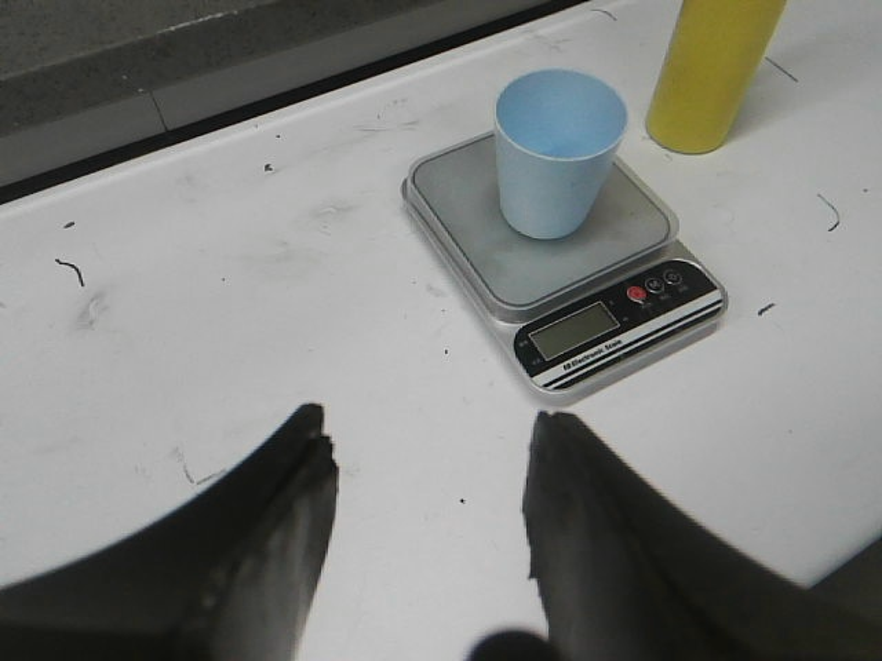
**Question:** In the horizontal range covered by the blue cup and the bottle at <721, 37>, is the bottle at <721, 37> at the right or left end?
**Answer:** right

**Question:** Looking through the camera, which side of the bottle at <721, 37> does the blue cup not sit on, left or right?
**Answer:** right

**Question:** Sorting the image centre and the scale at <586, 306> by x descending, which comes first, the centre or the object?
**Answer:** the object

